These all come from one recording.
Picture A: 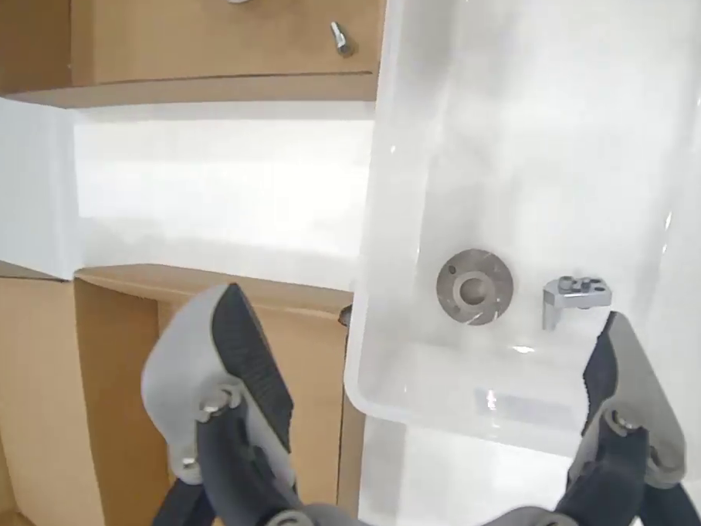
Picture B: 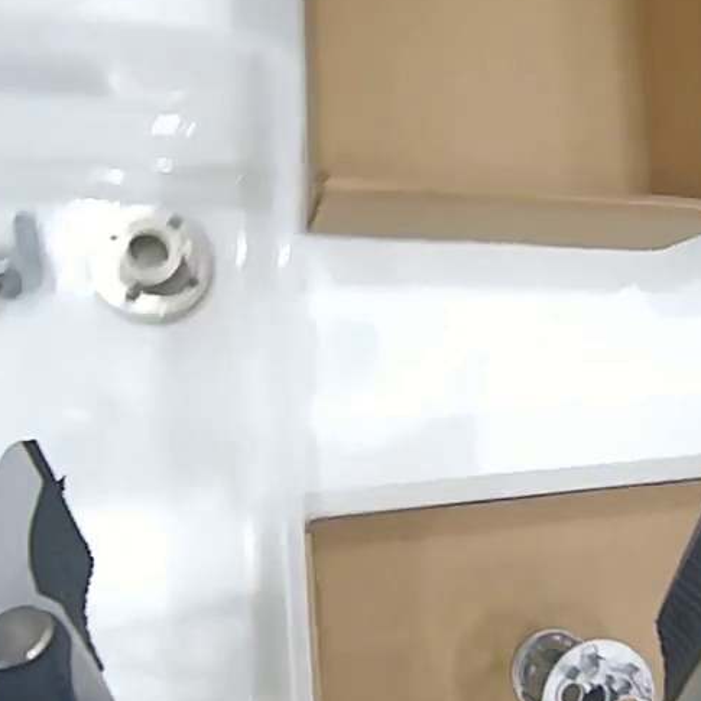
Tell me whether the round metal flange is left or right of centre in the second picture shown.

left

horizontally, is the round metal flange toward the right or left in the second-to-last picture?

right

